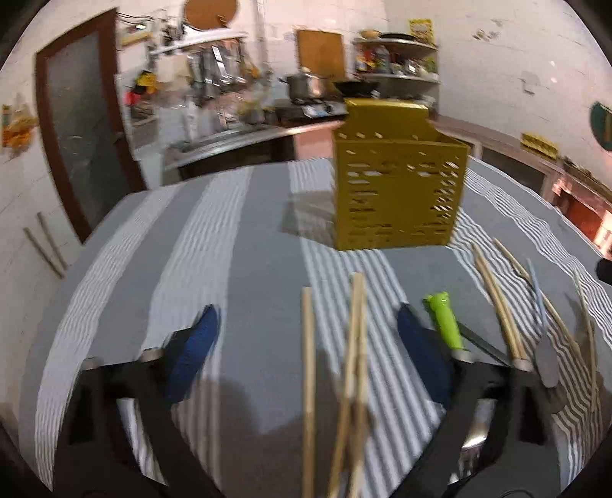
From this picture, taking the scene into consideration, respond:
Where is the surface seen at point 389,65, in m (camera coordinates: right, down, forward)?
(0.697, -1.488, 1.457)

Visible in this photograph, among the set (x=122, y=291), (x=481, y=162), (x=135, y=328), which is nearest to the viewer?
(x=135, y=328)

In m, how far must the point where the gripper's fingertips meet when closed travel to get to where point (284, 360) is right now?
0.072

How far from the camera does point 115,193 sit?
44.56 inches

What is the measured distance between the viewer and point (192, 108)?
111.4 centimetres

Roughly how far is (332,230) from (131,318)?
0.274 m

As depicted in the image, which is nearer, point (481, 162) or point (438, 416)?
point (438, 416)

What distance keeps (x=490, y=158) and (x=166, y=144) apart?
1.979m

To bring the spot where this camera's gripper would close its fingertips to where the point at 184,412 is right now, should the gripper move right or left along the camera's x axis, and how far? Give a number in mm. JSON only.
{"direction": "left", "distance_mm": 94}

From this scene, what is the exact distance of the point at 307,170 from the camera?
19.16 inches

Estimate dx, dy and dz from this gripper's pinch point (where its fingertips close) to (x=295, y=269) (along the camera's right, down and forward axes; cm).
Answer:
(-1.1, -0.7, 12.4)

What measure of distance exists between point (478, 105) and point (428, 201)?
1.918 meters

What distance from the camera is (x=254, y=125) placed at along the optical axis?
1244 millimetres

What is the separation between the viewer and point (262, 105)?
4.481ft

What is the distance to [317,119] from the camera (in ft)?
3.680

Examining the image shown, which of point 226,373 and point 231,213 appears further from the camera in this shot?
point 231,213

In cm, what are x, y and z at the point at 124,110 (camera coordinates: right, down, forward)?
(-107.6, -79.3, 91.6)

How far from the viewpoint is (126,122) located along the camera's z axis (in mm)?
965

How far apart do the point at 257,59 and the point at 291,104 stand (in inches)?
17.56

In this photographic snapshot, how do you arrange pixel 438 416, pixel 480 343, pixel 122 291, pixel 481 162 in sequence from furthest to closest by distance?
pixel 481 162 > pixel 122 291 > pixel 480 343 > pixel 438 416

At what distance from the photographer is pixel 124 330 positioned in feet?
0.620

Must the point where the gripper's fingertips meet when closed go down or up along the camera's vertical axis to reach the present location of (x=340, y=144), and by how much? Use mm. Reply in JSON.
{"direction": "up", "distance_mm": 127}

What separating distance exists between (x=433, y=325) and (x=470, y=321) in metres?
0.041

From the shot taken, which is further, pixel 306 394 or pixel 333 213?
pixel 333 213

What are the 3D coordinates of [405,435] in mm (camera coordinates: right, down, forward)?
(68, 130, 110)

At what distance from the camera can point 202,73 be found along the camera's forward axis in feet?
3.382

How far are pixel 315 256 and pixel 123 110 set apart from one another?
4.932ft
